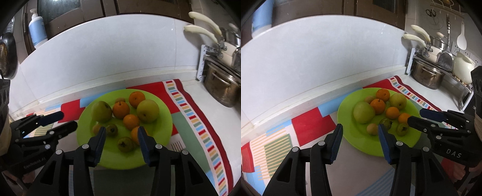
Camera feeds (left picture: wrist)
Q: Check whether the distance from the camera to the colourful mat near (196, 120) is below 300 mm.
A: yep
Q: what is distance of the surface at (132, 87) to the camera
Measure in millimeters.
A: 297 mm
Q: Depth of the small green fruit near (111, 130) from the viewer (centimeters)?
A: 18.2 cm
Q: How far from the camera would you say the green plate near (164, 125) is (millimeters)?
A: 174 mm
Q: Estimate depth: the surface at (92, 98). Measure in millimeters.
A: 293 mm
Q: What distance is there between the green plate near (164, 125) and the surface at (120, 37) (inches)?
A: 9.8 in
